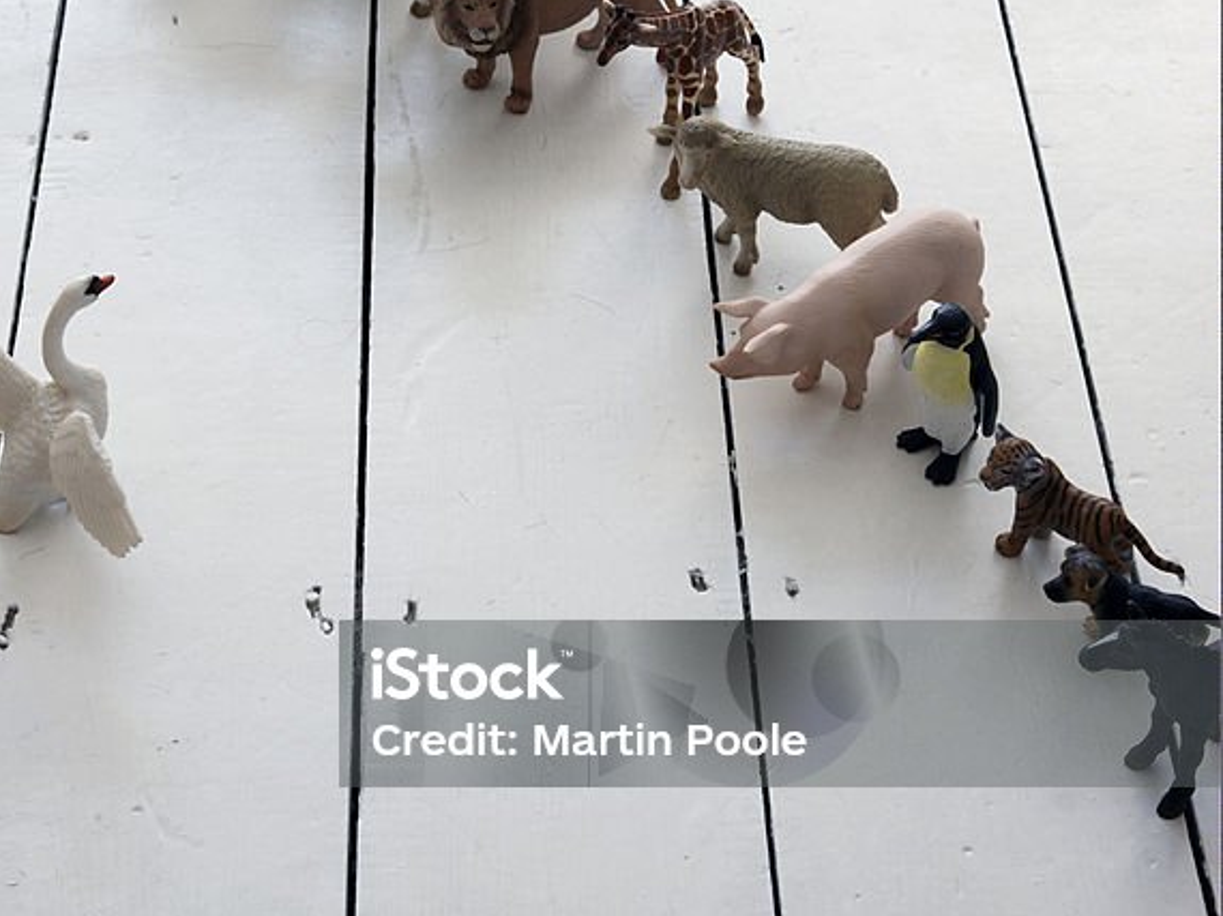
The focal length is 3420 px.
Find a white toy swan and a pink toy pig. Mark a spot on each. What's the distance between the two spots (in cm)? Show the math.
White toy swan: at (31, 417), depth ≈ 110.4 cm
Pink toy pig: at (859, 303), depth ≈ 112.8 cm
Gap in the image plane ≈ 27.3 cm
Depth gap = 112.8 − 110.4 = 2.4 cm
Straight-line distance = √(gap in the image plane² + depth gap²) = √(27.3² + 2.4²) = 27.4 cm
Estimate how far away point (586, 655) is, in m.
1.106
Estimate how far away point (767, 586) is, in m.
1.123
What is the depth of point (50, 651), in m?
1.105
